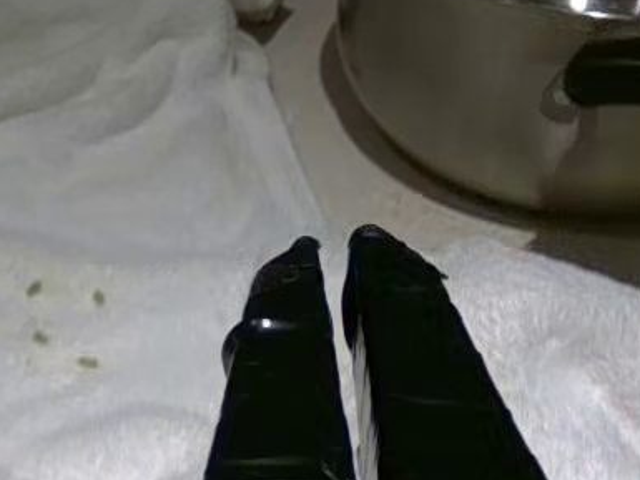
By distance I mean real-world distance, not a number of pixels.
Estimate the distance that separates pixel [431, 15] and pixel [448, 158]. Round it.
Answer:
approximately 0.07 m
what is distance of pixel [78, 150] to the camera
Round it.
Answer:
approximately 0.52 m
Tell me the distance from the viewpoint to pixel [404, 50]. Round it.
Answer:
approximately 0.47 m
Estimate the true distance between pixel [78, 150] and pixel [82, 281]. Round it.
Answer:
approximately 0.10 m
How far is pixel [448, 158] from me, looking through this camera? Round it.
Answer:
approximately 0.49 m
Work out how far pixel [233, 145] is from pixel [298, 127]. Round it.
Answer:
approximately 0.04 m
Checking: how far is pixel [431, 15] from my camera right now? Round it.
Answer:
approximately 0.45 m
So how far away from us is pixel [82, 281] in this picture? Round it.
Answer:
approximately 0.44 m
